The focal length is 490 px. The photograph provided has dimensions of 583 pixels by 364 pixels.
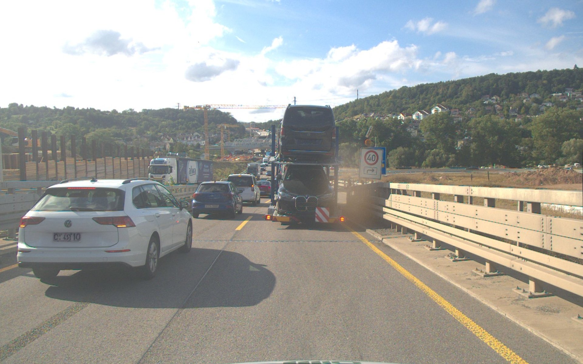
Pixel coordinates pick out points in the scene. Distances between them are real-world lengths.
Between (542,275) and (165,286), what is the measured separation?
4901 millimetres

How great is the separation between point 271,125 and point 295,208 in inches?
172

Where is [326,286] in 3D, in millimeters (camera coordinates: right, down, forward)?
(429, 1461, 7013)

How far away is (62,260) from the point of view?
20.5ft

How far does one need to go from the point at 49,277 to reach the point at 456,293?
534 centimetres

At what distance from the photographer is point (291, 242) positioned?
38.5 ft

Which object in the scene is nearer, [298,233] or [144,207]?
[144,207]

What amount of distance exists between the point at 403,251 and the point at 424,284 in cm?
324

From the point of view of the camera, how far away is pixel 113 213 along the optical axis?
21.1 ft

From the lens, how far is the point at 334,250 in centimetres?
1051

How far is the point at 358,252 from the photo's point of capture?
10.3 metres

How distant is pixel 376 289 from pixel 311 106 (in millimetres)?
9433

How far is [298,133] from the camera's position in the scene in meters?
15.5

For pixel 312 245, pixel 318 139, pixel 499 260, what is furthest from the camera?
pixel 318 139

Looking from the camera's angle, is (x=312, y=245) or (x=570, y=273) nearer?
(x=570, y=273)

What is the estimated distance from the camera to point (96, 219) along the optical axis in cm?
631

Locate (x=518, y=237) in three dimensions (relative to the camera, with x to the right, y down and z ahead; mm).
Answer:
(2902, 729, 6411)

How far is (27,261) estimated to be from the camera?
626 cm

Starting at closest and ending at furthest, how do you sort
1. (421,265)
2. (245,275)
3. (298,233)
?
(245,275)
(421,265)
(298,233)

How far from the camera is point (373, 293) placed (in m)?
6.64

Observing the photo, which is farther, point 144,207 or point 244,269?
point 244,269

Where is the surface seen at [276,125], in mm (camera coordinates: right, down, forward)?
(-753, -1934, 18473)

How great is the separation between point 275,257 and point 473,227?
3698 mm
